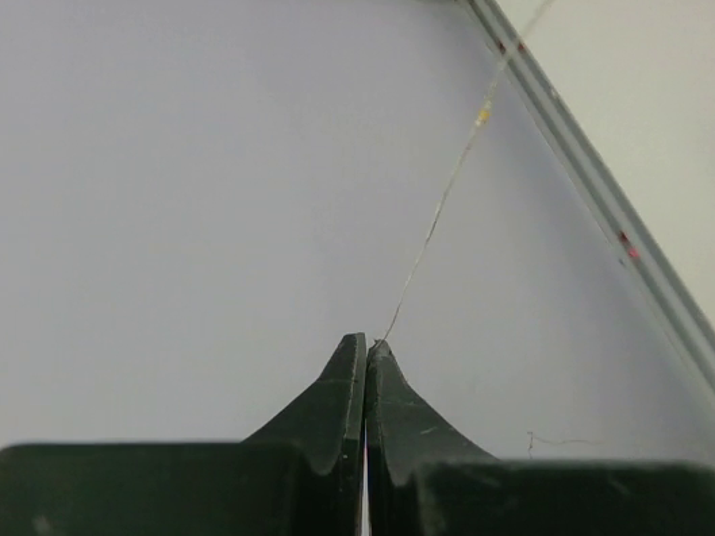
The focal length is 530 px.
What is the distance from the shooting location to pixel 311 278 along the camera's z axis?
0.40 m

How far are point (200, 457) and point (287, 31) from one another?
610 millimetres

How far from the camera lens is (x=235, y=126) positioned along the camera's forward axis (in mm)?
470

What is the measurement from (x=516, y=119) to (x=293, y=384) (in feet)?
1.39

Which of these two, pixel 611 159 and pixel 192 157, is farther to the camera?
pixel 611 159

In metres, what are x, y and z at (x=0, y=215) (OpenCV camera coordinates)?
(-0.240, -0.035, 0.354)

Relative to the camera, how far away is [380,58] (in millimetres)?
602

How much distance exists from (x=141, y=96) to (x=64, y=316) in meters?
0.22

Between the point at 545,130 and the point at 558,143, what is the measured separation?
0.094ft

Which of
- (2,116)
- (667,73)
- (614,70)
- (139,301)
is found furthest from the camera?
(614,70)

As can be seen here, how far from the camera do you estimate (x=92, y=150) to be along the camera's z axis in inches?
16.04

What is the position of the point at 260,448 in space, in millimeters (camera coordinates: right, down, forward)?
(-6, 12, 34)

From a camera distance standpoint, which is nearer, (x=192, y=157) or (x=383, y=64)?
(x=192, y=157)

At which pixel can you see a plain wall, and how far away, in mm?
(165, 191), 407 mm

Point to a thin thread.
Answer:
(437, 215)

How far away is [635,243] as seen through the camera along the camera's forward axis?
481mm

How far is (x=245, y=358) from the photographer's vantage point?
1.143 feet

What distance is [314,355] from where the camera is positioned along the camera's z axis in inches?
14.36

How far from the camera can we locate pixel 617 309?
18.93 inches
